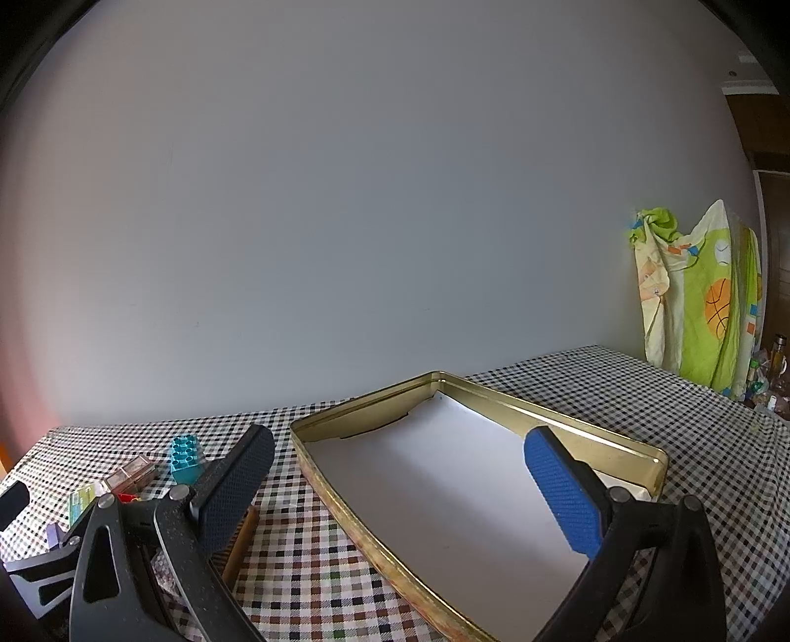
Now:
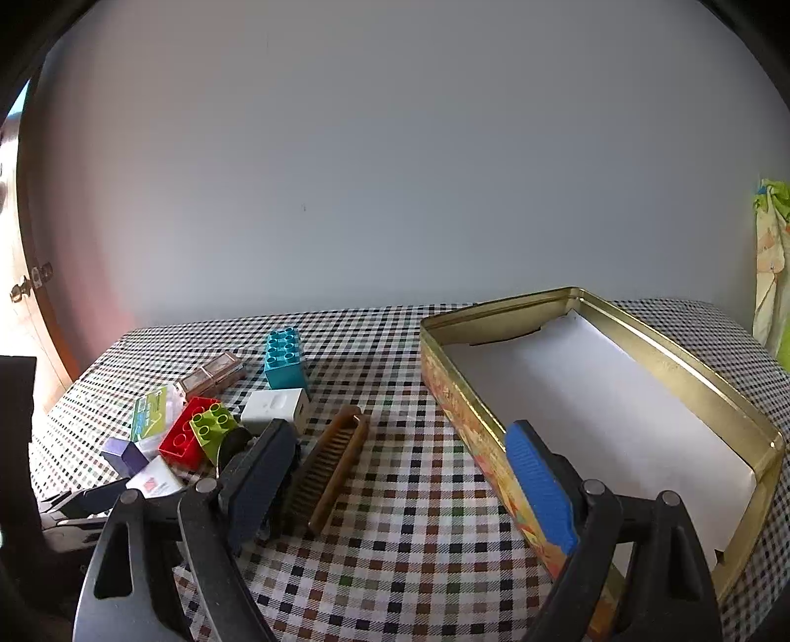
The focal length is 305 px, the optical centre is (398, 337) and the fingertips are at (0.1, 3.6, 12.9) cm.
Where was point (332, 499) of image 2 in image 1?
[233, 573]
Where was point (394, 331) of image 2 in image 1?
[279, 431]
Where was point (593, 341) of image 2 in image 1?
[459, 417]
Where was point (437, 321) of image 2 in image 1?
[304, 423]
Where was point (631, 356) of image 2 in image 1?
[498, 423]
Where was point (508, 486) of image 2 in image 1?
[373, 554]
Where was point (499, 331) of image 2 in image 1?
[367, 422]
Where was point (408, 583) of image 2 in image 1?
[302, 632]
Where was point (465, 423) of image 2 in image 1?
[331, 506]
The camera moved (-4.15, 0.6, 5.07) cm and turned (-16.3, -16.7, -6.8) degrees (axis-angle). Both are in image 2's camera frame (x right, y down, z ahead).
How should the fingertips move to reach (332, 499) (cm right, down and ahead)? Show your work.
Match in image 1: (233, 573)
Lens distortion: too large to triangulate
Estimated depth ~ 16.3 cm
Right of the camera ~ -4.0 cm
Down from the camera ~ 9.7 cm
From the fingertips = (right, down, depth) - fingertips = (-4.0, 9.7, 16.3) - (0.1, 3.6, 12.9) = (-4.1, 6.1, 3.4) cm
Between the fingers? no
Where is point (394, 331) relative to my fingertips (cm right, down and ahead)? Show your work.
Match in image 1: (279, 431)
Lens distortion: too large to triangulate
Estimated depth ~ 34.9 cm
Right of the camera = (x - centre x) * depth / focal length = (394 - 398) * 34.9 / 305 = -0.5 cm
Down from the camera = (y - centre y) * depth / focal length = (331 - 337) * 34.9 / 305 = -0.7 cm
From the fingertips = (right, down, depth) - fingertips = (-0.5, -0.7, 34.9) - (0.1, 3.6, 12.9) = (-0.6, -4.3, 22.0) cm
Between the fingers? no
